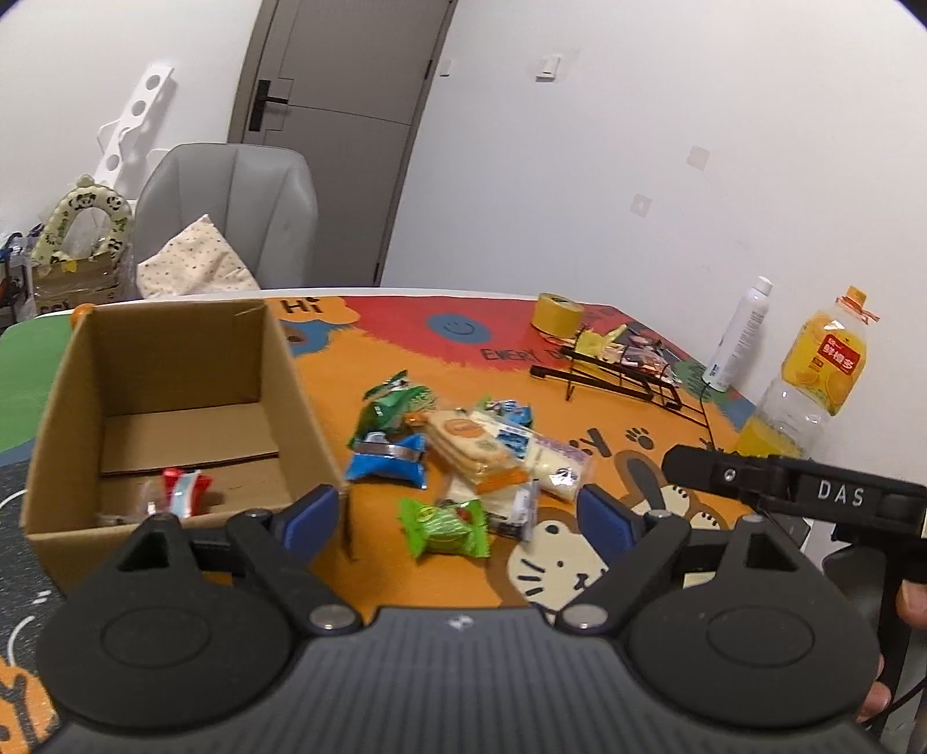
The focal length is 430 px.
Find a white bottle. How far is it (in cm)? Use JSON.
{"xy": [738, 339], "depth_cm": 67.8}
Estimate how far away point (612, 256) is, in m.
1.05
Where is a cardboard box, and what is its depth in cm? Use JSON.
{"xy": [156, 385], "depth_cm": 29.0}
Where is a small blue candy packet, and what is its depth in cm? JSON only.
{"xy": [397, 459], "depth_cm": 32.2}
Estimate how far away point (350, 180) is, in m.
1.85
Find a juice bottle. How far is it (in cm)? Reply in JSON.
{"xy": [822, 368], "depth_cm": 40.6}
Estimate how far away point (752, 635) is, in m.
0.05
